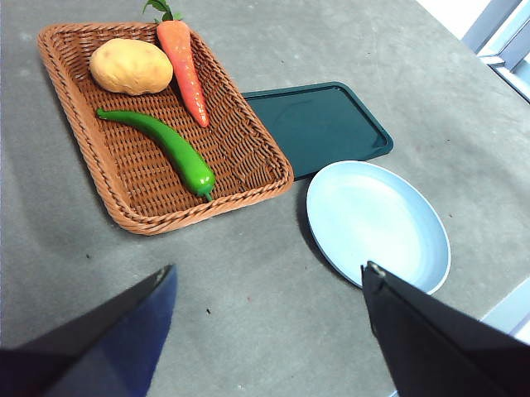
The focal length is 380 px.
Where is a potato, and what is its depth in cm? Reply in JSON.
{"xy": [131, 67], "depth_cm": 42.5}
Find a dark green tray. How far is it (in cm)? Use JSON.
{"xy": [319, 124], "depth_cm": 57.2}
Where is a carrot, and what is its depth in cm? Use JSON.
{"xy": [184, 62], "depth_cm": 46.3}
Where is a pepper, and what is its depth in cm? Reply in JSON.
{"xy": [166, 145], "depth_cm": 41.1}
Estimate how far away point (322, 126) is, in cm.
57.2
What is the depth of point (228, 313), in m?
0.361
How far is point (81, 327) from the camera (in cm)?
8.6
